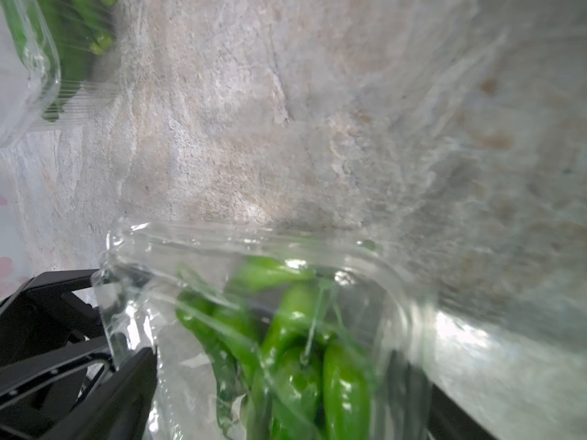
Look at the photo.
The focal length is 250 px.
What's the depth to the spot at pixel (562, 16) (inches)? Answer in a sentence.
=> Along the camera's viewing axis, the spot at pixel (562, 16) is 3 inches out.
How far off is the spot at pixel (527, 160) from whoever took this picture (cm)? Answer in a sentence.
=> The distance from the camera to the spot at pixel (527, 160) is 9 centimeters.
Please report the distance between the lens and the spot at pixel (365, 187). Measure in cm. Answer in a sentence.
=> The z-distance from the camera to the spot at pixel (365, 187) is 12 centimeters.
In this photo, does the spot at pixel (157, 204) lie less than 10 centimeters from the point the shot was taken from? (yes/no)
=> No
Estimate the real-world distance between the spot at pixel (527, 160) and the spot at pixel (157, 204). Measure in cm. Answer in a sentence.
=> Between the spot at pixel (527, 160) and the spot at pixel (157, 204), the distance is 21 centimeters.
